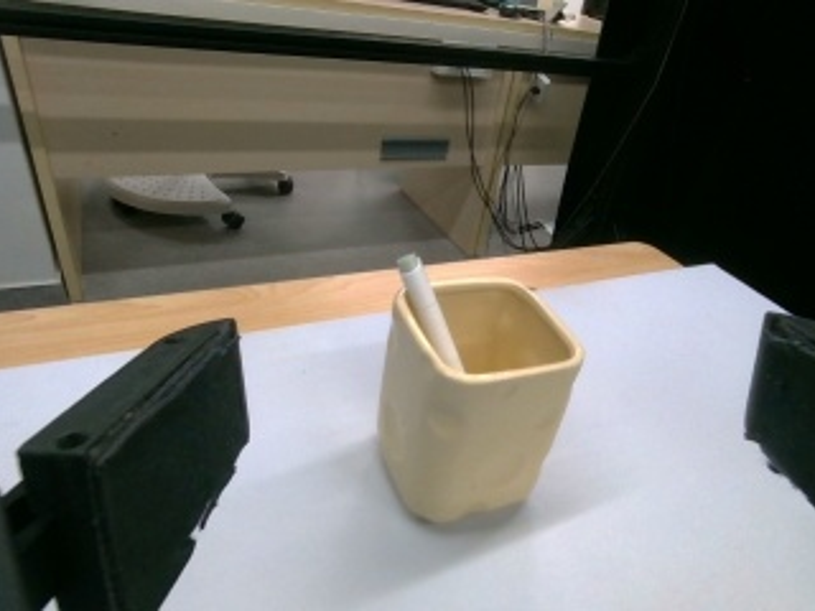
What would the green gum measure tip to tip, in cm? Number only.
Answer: Green gum not found
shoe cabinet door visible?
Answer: No
Locate a wooden desk and estimate the distance from the camera (cm).
Answer: [281, 103], 136.3 centimetres
